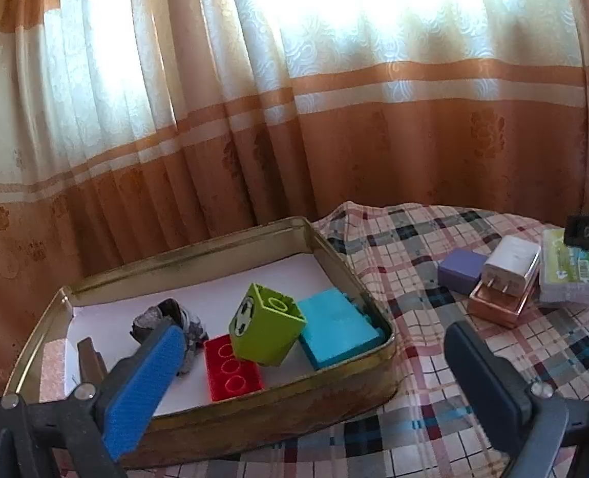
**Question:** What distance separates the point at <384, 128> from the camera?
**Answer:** Around 48.8 cm.

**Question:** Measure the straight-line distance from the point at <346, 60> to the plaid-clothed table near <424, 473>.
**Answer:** Around 58.4 cm.

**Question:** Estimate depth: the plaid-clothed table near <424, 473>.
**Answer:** Around 11.7 cm.

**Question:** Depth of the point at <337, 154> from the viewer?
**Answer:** Around 54.1 cm.

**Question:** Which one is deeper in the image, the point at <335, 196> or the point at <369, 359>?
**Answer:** The point at <335, 196>.

